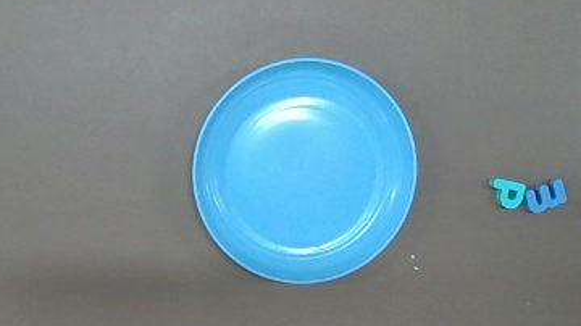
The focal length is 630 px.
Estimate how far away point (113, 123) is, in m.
0.558
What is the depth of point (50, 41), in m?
0.544
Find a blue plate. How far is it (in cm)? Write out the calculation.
Location: (305, 165)
Edges: (225, 251), (385, 91)
Apparent span = √((385 - 225)² + (251 - 91)²) = 226 px
True span ≈ 19.7 cm
Distance from the camera = focal length · true span / apparent span = 630 · 19.7 / 226 = 54.9 cm
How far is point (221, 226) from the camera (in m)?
0.559
